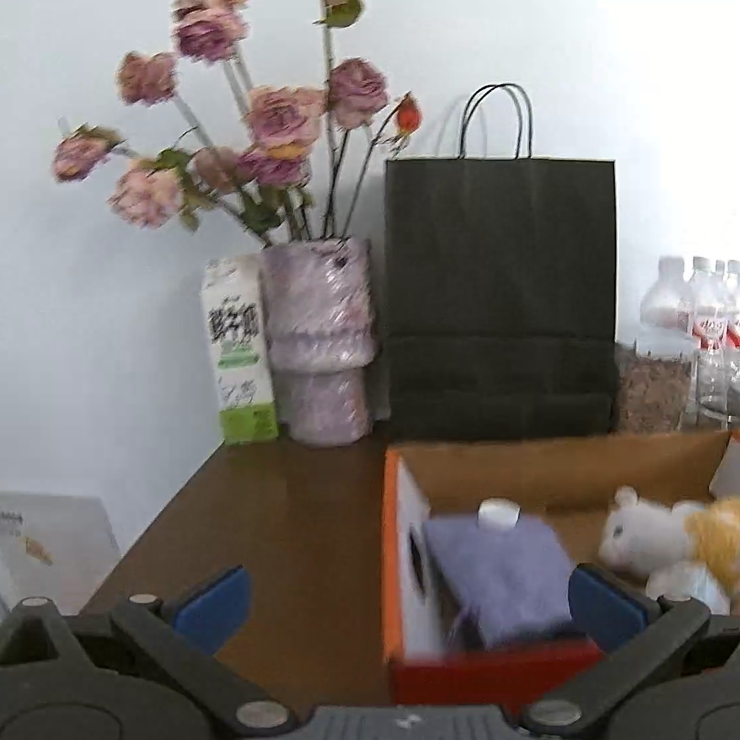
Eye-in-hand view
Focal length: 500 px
Operator: Would the right arm have the shorter reach to the purple cloth near (509,578), if arms stood at the photo's left and right edges?
Robot: yes
Operator: If the camera turned away from the purple cloth near (509,578) by mistake, from which edge of the view would the purple cloth near (509,578) leave, right or left?
Robot: right
